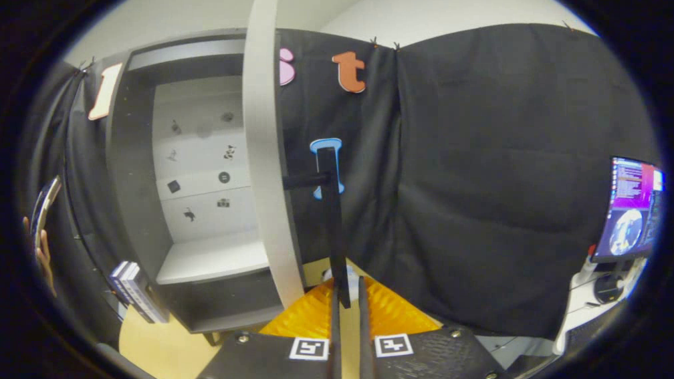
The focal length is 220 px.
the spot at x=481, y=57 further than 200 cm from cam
no

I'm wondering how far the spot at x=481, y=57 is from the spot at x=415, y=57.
41 cm

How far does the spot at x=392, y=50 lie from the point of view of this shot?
107 cm

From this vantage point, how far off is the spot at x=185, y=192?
59 cm

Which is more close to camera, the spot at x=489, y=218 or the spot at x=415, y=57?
the spot at x=489, y=218

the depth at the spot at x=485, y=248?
83 cm

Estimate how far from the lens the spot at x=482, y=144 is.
80 cm

